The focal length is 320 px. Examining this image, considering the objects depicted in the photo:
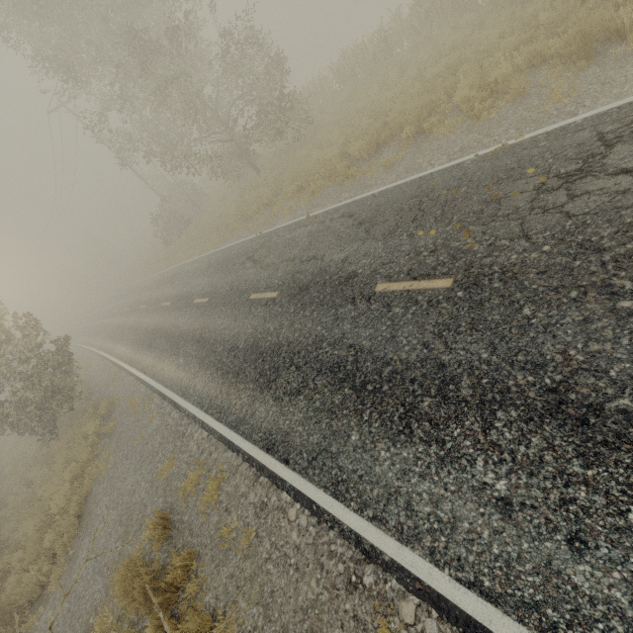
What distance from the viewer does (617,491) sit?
2.61 meters

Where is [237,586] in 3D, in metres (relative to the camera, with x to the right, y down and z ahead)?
(-1.15, 3.95, 4.63)

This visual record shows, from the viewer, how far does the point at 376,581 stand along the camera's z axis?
3.51 m

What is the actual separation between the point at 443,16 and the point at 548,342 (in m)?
17.1

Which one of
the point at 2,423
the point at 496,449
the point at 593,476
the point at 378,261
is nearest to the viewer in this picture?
the point at 593,476

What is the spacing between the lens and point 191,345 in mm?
10891

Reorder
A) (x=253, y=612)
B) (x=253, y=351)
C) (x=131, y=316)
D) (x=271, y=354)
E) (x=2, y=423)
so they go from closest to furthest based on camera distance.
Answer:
(x=253, y=612) < (x=271, y=354) < (x=253, y=351) < (x=2, y=423) < (x=131, y=316)

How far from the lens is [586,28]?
20.0 ft

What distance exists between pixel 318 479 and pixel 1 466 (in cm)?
2611

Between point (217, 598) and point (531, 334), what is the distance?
5767 millimetres

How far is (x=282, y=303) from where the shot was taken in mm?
8273

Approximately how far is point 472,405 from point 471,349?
2.45 ft

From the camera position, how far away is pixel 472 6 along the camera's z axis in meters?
12.7

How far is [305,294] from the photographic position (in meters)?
7.77

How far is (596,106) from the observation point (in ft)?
18.1

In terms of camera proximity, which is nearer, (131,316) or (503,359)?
(503,359)

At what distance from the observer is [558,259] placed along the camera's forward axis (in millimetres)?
4051

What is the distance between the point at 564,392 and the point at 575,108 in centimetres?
577

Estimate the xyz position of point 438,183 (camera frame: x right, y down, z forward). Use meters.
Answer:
(2.69, -2.93, 6.97)

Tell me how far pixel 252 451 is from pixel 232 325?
176 inches

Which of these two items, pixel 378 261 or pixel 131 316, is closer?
pixel 378 261

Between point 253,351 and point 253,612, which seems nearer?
point 253,612
